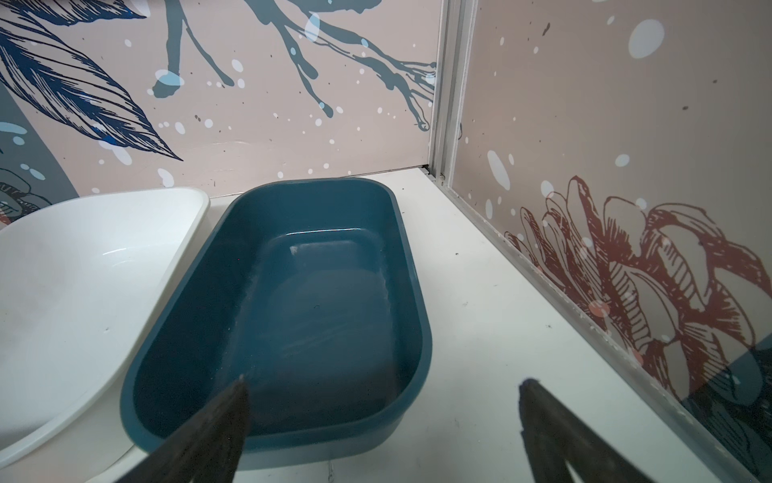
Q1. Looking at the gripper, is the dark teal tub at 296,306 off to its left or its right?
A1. left

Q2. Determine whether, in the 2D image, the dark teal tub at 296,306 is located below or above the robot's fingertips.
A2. above

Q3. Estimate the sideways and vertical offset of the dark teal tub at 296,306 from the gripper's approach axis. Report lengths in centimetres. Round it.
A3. left: 8 cm / down: 8 cm

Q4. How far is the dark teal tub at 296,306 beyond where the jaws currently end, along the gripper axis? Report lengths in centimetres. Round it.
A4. 14 cm

